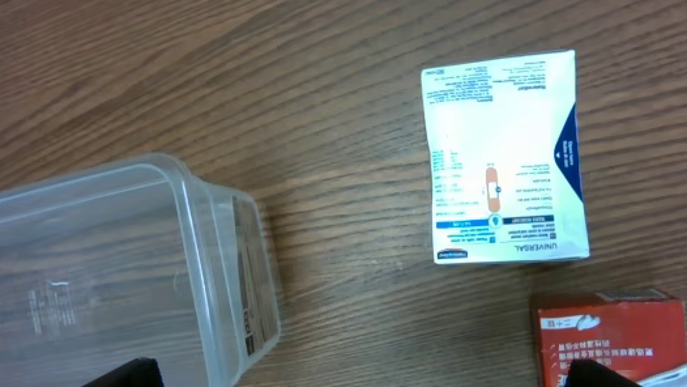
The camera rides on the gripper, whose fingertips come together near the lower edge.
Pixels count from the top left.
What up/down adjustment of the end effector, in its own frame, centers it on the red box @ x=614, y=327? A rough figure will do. 7 cm down
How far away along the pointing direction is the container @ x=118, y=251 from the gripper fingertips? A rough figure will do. 21 cm
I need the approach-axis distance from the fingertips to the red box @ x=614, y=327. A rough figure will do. 11 cm
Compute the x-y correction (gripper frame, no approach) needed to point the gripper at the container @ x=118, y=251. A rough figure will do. 18 cm left, then 8 cm down
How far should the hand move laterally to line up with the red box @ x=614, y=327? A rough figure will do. 13 cm right
